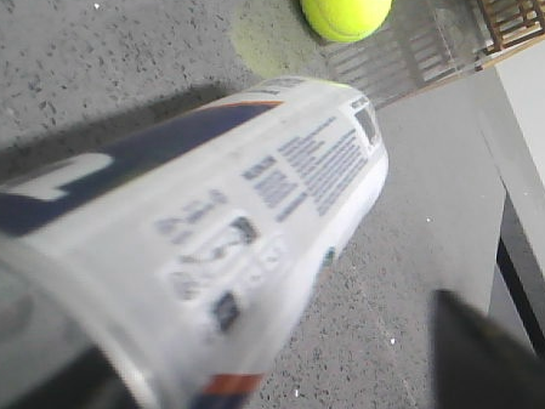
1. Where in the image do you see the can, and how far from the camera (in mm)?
column 216, row 222, 134 millimetres
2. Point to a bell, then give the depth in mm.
I don't see the bell anywhere in the frame.
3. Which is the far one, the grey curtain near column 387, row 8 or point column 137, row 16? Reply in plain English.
There isn't a grey curtain in this view.
